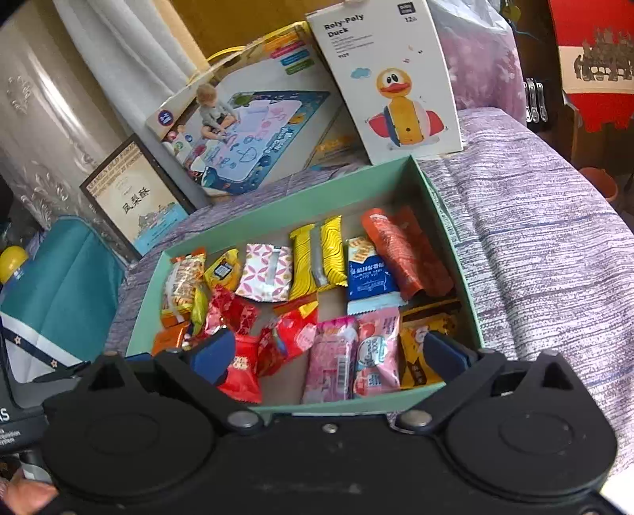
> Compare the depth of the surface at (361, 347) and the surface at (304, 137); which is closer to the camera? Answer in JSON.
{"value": "surface at (361, 347)"}
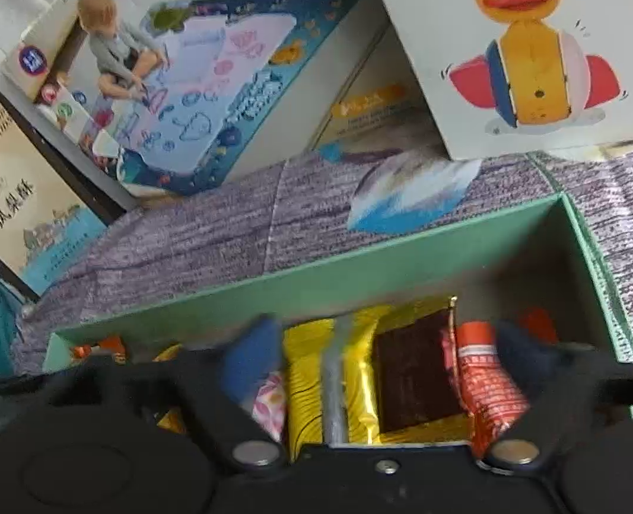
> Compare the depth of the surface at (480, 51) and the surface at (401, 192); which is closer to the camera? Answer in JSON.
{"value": "surface at (480, 51)"}
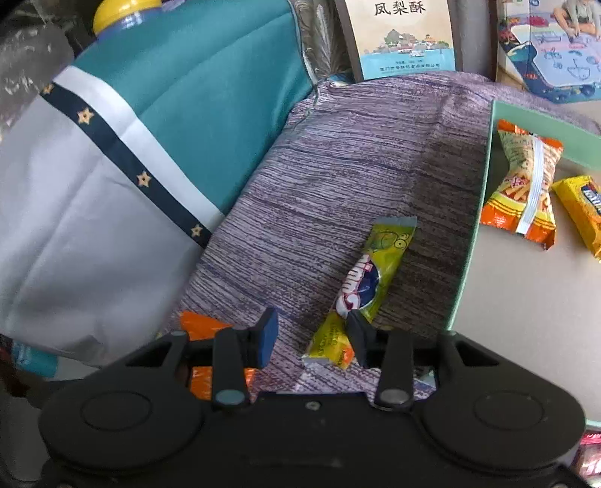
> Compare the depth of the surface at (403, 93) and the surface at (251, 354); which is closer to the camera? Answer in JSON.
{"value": "surface at (251, 354)"}
